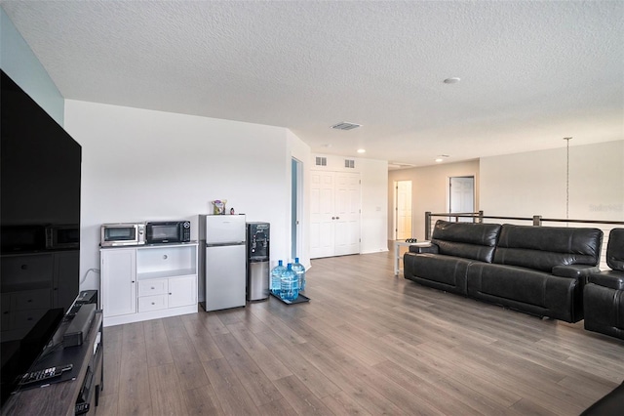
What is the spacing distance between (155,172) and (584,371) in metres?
4.71

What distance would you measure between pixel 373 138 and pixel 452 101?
2072mm

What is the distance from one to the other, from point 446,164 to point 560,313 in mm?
6148

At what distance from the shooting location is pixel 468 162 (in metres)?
8.54

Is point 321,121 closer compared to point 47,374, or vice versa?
point 47,374

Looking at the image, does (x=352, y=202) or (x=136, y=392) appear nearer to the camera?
(x=136, y=392)

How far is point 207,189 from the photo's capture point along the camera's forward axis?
4.34m

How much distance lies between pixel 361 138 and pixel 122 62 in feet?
12.6

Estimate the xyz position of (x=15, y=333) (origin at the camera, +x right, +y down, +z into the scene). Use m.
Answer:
(-1.07, 0.45, 1.15)

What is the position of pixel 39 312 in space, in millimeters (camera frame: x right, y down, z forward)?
(-1168, 449, 1366)

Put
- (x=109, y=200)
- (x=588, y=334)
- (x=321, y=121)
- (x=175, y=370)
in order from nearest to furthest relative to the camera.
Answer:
(x=175, y=370), (x=588, y=334), (x=109, y=200), (x=321, y=121)

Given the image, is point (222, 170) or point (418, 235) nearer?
point (222, 170)

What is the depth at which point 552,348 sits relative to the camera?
9.52ft

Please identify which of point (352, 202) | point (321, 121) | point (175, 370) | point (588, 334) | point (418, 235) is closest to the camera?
point (175, 370)

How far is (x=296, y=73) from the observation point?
2.89m

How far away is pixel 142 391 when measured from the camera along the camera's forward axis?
2244 mm

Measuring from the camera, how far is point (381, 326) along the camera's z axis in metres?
3.40

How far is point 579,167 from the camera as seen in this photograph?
247 inches

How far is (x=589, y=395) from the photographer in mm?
2176

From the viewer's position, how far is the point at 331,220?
7547 mm

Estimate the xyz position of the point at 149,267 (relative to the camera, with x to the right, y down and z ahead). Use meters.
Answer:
(-2.02, 0.73, 3.96)

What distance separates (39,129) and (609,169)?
8084mm

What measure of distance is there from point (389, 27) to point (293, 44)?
2.27ft
